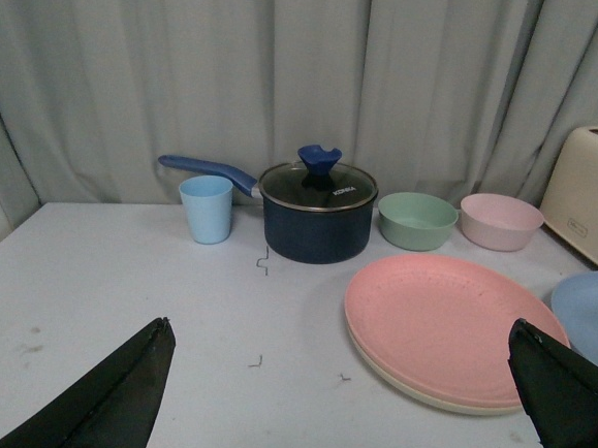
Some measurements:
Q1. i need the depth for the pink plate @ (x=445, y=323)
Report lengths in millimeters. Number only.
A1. 461

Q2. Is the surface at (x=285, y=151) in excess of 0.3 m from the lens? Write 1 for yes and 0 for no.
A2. 1

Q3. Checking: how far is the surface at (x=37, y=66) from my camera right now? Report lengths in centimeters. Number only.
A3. 57.0

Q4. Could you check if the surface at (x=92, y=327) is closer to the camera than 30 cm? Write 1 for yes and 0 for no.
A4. 0

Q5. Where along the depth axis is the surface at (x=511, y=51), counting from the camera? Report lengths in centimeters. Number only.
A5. 57.0

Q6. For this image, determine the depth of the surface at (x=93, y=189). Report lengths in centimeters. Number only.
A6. 70.3

